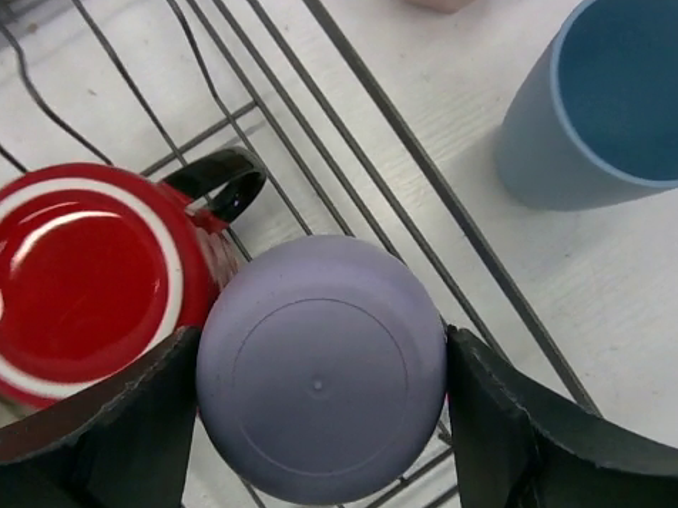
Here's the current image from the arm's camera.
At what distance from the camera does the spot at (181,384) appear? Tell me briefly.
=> Roughly 13.1 centimeters from the viewpoint.
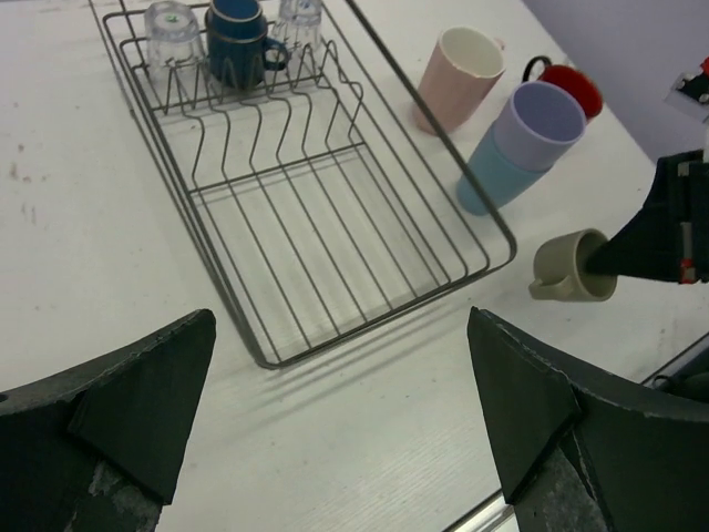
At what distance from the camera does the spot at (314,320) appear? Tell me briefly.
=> Roughly 42.1 centimeters from the viewpoint.
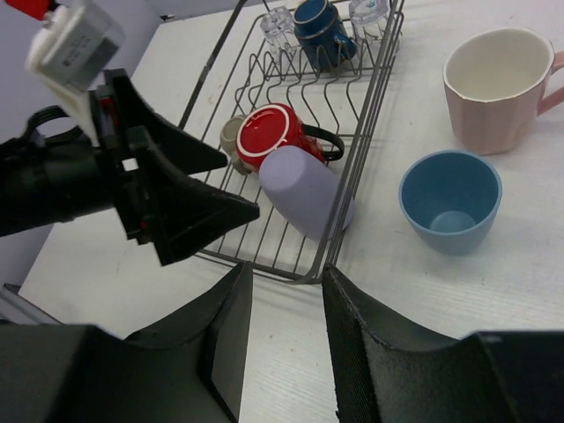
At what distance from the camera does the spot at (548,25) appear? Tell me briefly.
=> Roughly 40.2 centimeters from the viewpoint.
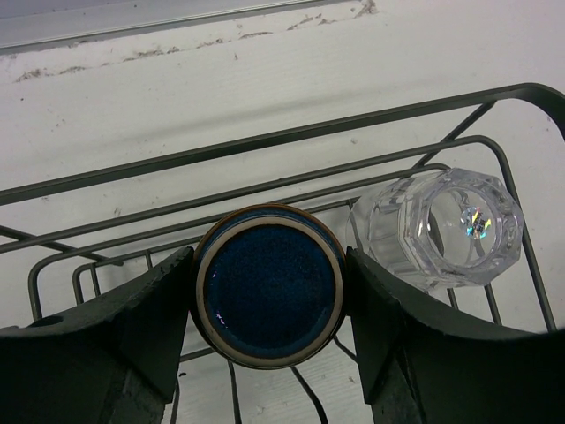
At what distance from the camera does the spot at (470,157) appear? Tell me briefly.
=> Roughly 24.6 centimeters from the viewpoint.
